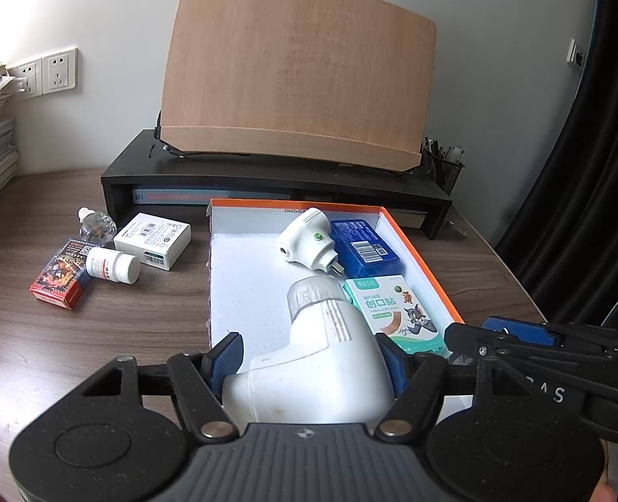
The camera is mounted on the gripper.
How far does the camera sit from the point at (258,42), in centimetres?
33.2 centimetres
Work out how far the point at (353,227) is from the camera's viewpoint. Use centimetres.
37.4 centimetres
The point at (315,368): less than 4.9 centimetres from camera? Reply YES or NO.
NO
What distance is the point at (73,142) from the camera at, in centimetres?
43.1 centimetres
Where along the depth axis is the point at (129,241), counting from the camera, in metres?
0.295 metres
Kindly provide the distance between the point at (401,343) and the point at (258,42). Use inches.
15.7 inches
